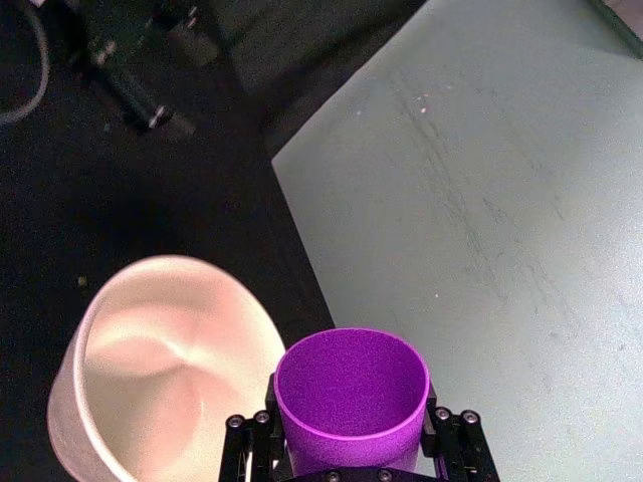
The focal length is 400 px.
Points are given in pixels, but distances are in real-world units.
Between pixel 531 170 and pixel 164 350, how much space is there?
618 millimetres

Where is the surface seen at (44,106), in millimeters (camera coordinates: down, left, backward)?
(-109, 224, -318)

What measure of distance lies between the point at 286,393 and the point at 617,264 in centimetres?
61.4

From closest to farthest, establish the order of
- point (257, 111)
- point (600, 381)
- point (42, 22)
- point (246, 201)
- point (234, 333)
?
point (234, 333)
point (42, 22)
point (246, 201)
point (600, 381)
point (257, 111)

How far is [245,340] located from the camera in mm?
275

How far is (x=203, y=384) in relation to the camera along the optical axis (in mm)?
279

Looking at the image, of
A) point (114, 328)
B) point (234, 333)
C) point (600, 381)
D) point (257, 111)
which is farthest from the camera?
point (257, 111)

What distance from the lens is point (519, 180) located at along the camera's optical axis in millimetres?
653

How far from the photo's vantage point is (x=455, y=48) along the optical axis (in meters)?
0.732

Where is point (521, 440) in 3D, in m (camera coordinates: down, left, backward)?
(0.314, -0.317, -0.618)

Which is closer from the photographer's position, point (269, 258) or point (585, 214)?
point (269, 258)

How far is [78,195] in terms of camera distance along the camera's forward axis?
0.301m

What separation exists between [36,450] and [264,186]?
36.5 cm

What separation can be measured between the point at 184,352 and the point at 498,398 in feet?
1.838

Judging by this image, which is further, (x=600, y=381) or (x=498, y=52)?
(x=498, y=52)

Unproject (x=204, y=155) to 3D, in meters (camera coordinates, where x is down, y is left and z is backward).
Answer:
(-0.098, 0.133, -0.450)

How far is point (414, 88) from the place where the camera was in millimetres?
771

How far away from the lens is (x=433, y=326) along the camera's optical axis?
710 mm

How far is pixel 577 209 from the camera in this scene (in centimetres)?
60.5

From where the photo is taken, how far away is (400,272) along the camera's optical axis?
29.65 inches

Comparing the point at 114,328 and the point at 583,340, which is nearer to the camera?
the point at 114,328

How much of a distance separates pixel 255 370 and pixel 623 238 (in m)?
0.576

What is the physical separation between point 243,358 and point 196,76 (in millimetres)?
404
